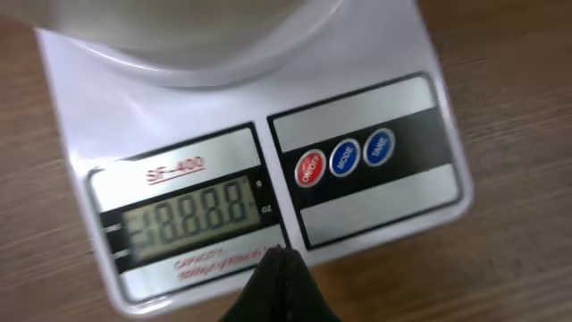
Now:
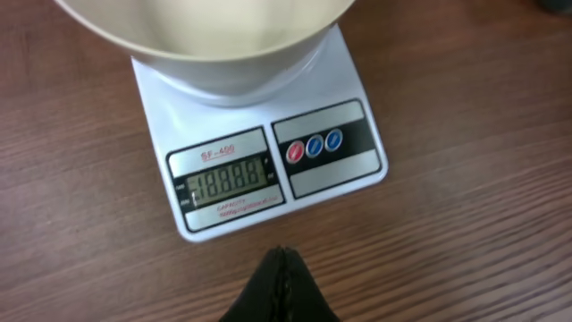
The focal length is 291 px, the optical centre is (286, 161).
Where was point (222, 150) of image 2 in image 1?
[182, 166]
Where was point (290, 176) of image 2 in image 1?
[300, 210]
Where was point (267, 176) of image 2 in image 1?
[261, 210]
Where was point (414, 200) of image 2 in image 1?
[508, 245]
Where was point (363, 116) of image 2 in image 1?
[433, 105]
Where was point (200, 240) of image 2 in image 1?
[147, 315]
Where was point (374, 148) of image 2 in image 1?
[450, 161]
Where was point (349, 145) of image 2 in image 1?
[407, 156]
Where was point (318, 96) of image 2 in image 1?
[353, 67]
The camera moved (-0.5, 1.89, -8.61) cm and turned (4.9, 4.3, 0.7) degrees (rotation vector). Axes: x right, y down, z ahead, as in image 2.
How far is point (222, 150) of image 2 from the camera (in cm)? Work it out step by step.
Same point in image 1: (182, 166)
Lens distortion: small
Corrected for the turn = (182, 166) rotated by (-4.9, -4.3, -0.7) degrees = (156, 193)
Shift in x = 156 - 222 = -66 px
Pixels from centre = 156 - 286 = -130 px
Depth = (focal length × move right - pixels from centre × move ahead) / shift = (291 × (-0.5) - (-130) × (-8.61)) / (-66) = (-145.5 - 1119.3) / (-66) = -1264.8 / (-66) = 19.2 cm
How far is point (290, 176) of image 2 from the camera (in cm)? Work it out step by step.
Same point in image 1: (300, 210)
Lens distortion: small
Corrected for the turn = (300, 210) rotated by (-4.9, -4.3, -0.7) degrees = (279, 236)
Shift in y = 236 - 176 = 60 px
Pixels from centre = 236 - 161 = 75 px
Depth = (focal length × move down - pixels from centre × move ahead) / shift = (291 × 1.89 - 75 × (-8.61)) / 60 = (549.99 - (-645.75)) / 60 = 1195.74 / 60 = 19.9 cm
